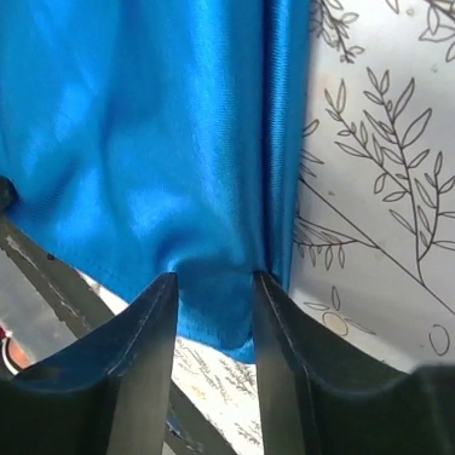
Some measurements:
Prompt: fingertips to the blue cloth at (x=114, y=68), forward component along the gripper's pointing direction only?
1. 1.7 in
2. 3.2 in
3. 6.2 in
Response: 1

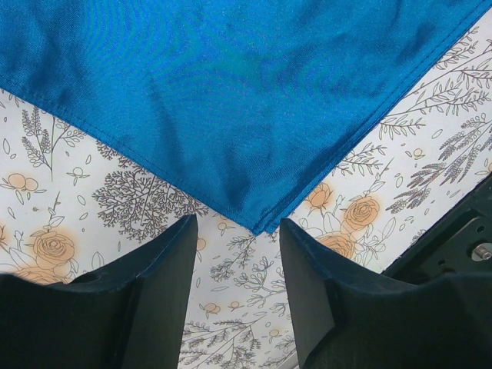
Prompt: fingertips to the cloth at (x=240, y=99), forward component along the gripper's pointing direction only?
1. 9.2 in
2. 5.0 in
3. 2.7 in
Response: 3

